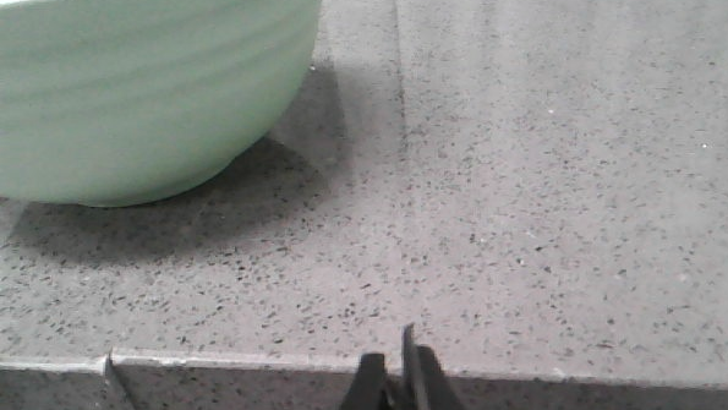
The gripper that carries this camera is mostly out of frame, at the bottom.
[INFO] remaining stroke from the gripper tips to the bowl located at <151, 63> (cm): 8.7
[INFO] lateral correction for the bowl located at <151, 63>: left
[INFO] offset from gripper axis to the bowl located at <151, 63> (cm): left: 7.4 / up: 5.5
